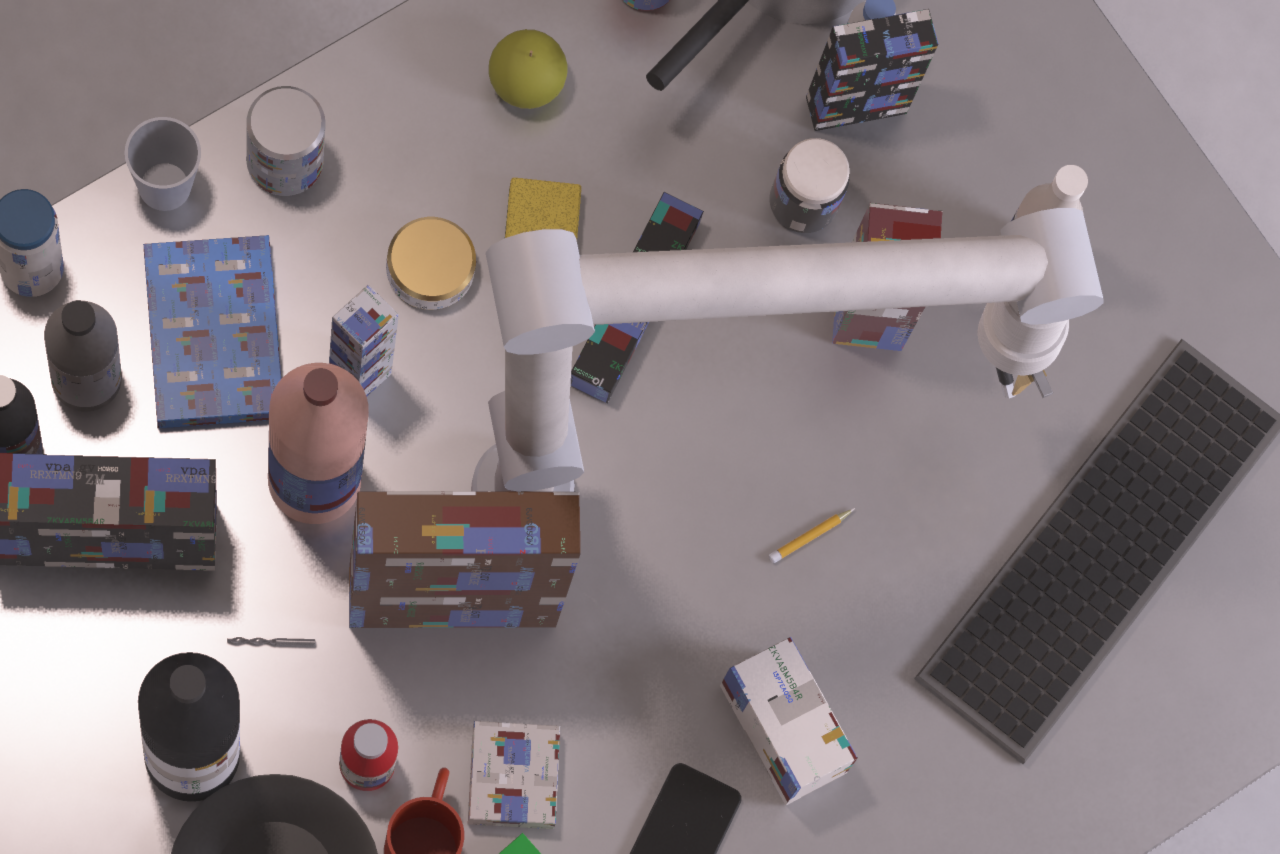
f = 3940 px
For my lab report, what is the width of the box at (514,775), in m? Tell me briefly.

Around 0.08 m across.

